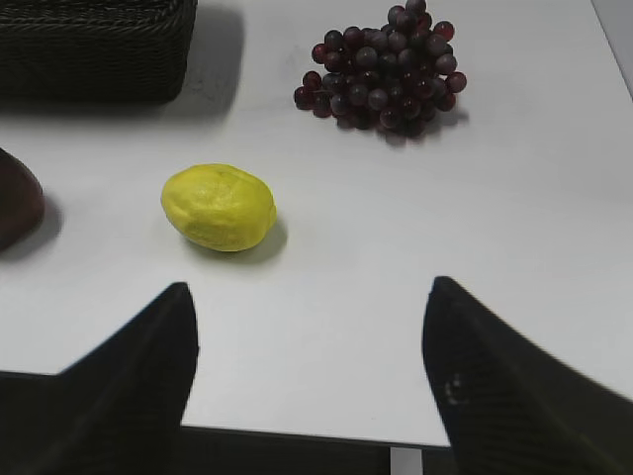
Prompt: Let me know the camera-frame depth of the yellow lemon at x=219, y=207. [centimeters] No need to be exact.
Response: 36 cm

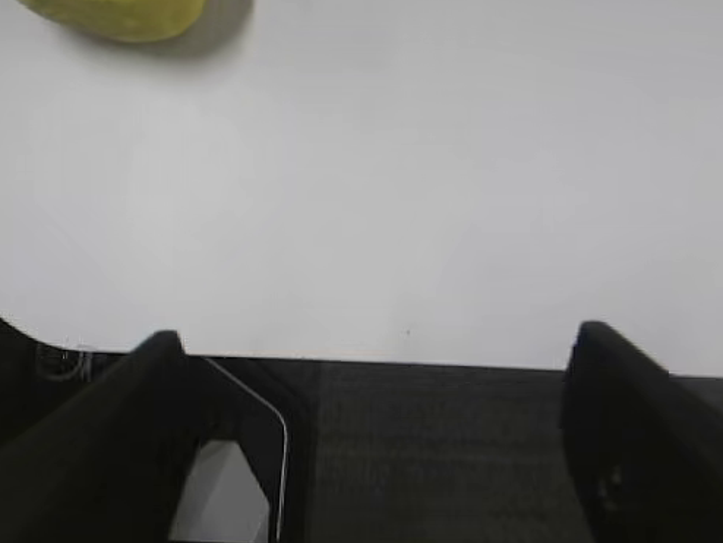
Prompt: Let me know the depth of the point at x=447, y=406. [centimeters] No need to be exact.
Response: 96 cm

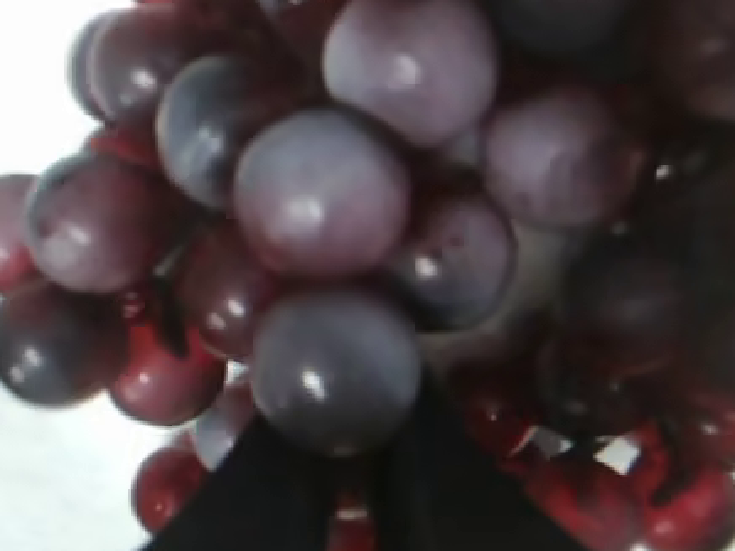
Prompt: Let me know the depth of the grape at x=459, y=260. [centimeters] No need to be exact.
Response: 10 cm

